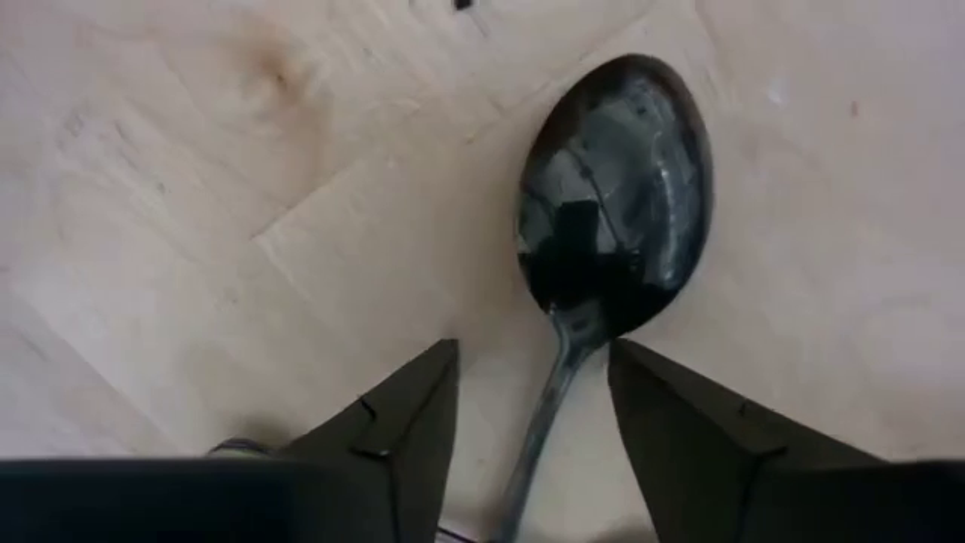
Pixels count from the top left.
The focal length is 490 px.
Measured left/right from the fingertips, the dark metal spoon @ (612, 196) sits 1.3 cm right.
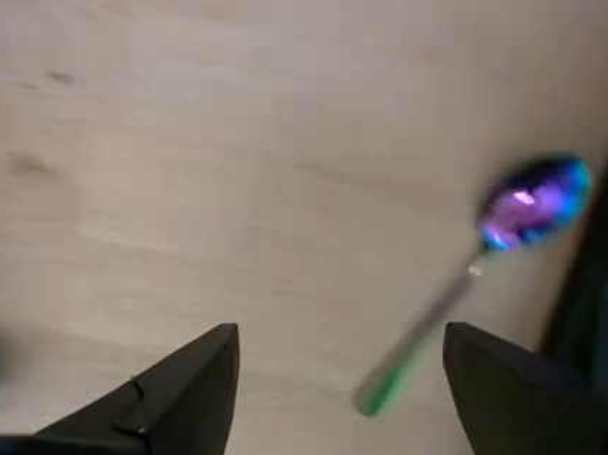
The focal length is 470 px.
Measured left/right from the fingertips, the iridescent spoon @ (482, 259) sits 6.5 cm right.
